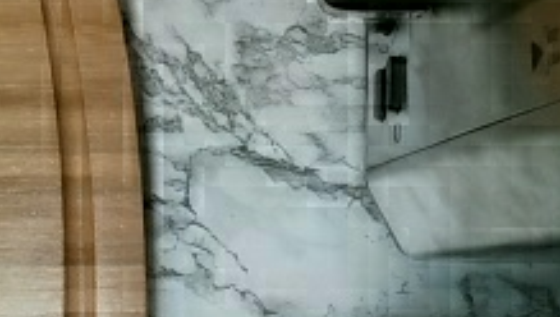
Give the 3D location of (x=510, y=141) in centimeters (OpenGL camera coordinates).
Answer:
(4.4, 0.3, -15.6)

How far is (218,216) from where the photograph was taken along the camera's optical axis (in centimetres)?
27.5

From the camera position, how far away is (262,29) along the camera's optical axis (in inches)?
11.19

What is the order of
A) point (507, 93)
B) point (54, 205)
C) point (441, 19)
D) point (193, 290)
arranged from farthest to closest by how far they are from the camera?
point (193, 290) → point (54, 205) → point (441, 19) → point (507, 93)

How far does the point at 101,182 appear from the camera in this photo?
0.254 m

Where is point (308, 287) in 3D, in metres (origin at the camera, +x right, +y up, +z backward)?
(0.009, -0.044, -0.277)

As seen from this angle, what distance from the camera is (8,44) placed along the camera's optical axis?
25.5cm

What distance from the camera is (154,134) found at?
0.276 meters

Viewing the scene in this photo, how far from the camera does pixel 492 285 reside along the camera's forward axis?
0.284 meters

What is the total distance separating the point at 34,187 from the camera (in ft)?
0.824

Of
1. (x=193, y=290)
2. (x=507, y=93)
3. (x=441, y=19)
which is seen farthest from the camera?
(x=193, y=290)

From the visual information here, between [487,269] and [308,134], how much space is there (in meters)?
0.077

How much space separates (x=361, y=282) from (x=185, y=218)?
6.5 centimetres

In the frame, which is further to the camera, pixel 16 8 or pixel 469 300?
pixel 469 300

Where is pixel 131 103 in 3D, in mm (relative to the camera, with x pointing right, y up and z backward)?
(-49, 18, -258)

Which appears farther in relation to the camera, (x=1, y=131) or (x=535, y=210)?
(x=1, y=131)

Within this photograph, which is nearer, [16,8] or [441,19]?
[441,19]

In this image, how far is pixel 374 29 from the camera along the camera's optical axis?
0.245 meters

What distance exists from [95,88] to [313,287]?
101 mm

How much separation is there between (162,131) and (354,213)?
0.240 ft

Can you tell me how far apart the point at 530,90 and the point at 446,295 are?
5.80 inches

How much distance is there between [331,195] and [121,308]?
82mm

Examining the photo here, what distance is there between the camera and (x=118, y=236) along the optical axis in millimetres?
253
